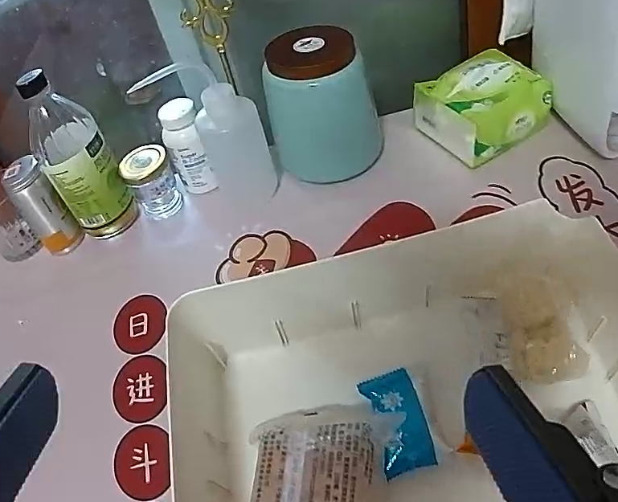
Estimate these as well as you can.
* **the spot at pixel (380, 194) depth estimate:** 49.1 centimeters
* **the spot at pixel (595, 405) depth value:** 31.6 centimeters
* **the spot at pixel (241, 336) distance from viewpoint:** 38.1 centimeters
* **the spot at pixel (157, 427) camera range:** 36.8 centimeters
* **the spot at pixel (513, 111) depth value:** 46.0 centimeters
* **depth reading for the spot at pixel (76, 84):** 48.1 centimeters
